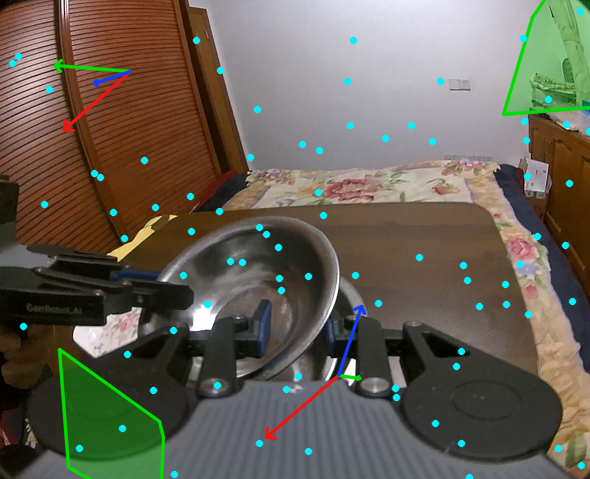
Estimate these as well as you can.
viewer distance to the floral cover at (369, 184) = 1.3 meters
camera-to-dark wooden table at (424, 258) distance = 0.3 meters
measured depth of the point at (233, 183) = 1.5 meters
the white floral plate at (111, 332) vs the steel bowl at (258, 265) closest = the steel bowl
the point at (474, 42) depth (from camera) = 1.3 meters
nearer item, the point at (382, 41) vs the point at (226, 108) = the point at (382, 41)
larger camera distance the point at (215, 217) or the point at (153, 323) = the point at (215, 217)
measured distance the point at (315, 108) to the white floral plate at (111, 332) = 2.2 meters
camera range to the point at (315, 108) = 2.1 meters
